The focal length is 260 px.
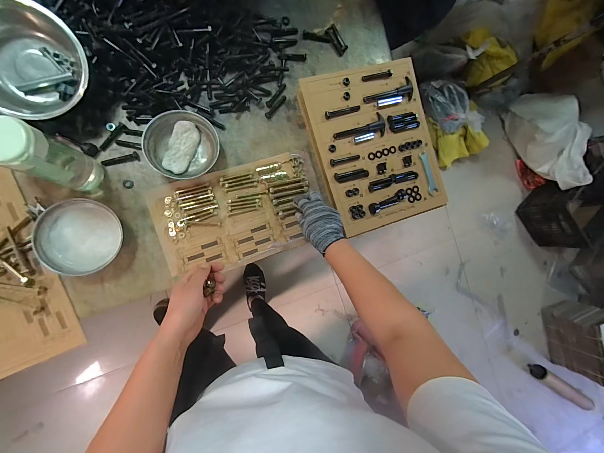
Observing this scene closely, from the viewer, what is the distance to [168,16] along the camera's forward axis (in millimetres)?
563

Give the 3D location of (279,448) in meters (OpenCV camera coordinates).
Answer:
(-0.020, 0.191, 0.223)

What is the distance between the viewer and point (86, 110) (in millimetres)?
560

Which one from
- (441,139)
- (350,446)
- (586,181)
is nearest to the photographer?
(350,446)

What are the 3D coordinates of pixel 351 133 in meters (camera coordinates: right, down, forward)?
(0.122, -0.229, 0.637)

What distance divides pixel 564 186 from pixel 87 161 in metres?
2.624

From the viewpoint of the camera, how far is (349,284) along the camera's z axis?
1.541 ft

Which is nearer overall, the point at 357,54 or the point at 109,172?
the point at 109,172

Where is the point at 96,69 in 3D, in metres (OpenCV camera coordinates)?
(-0.437, -0.334, 0.552)

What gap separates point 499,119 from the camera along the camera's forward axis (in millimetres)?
1945

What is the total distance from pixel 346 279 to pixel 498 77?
6.425 feet

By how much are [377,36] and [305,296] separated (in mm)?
1142

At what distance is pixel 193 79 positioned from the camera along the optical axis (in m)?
0.609

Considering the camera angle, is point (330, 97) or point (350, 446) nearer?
point (350, 446)

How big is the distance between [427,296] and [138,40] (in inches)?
70.26

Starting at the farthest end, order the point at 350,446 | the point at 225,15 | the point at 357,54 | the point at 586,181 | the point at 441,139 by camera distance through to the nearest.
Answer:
the point at 586,181 → the point at 441,139 → the point at 357,54 → the point at 225,15 → the point at 350,446

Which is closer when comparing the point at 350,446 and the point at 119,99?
the point at 350,446

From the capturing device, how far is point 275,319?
0.994 metres

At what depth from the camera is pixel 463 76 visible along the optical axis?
1.695 metres

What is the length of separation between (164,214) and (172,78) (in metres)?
0.312

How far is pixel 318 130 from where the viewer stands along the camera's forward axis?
625 mm

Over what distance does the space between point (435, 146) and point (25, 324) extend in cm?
187.4

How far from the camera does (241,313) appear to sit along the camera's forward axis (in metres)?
1.233
